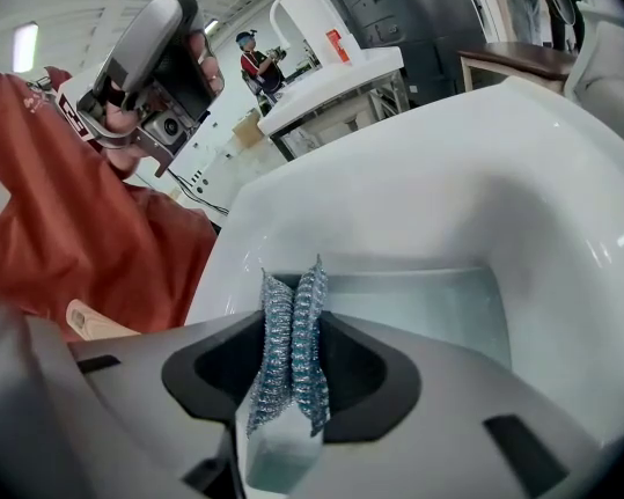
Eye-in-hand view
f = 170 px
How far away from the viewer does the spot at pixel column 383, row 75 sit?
Around 32.6 centimeters.
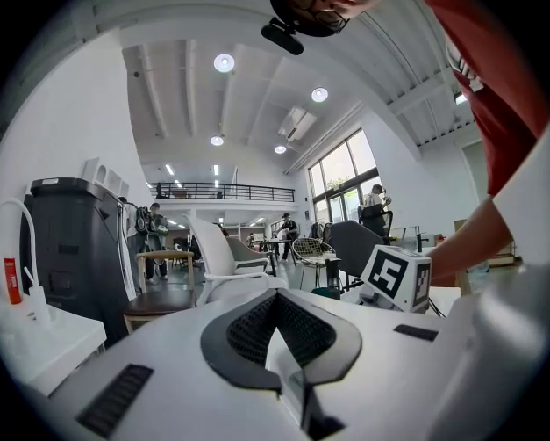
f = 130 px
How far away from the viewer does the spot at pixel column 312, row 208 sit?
Around 607.5 centimeters.
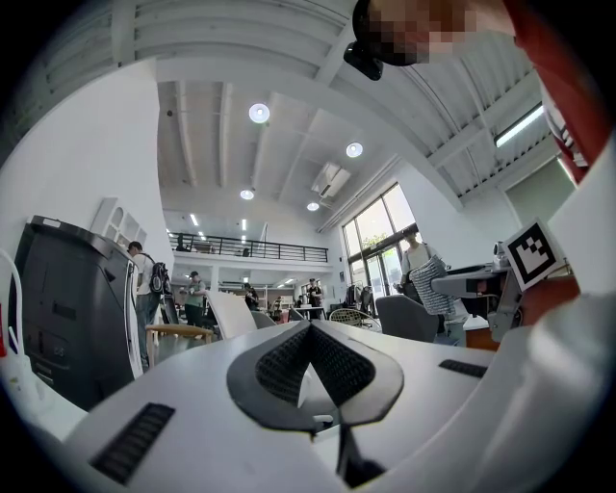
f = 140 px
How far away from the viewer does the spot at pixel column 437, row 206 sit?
Around 270.7 centimeters.
